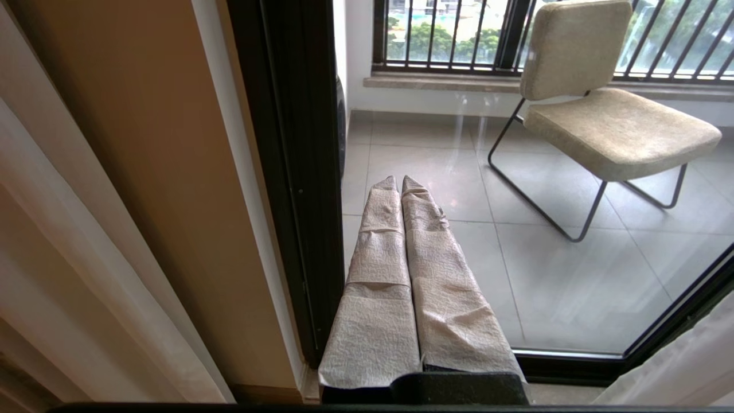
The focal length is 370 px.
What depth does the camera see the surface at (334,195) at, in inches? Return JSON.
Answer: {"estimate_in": 28.4}
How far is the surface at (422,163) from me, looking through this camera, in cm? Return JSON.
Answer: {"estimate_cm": 177.5}
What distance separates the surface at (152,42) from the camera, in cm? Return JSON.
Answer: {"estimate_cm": 39.7}
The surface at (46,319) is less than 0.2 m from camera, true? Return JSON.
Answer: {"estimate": false}
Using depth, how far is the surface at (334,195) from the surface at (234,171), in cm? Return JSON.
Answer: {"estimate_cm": 24.2}
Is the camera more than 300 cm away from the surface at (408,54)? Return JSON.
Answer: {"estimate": false}
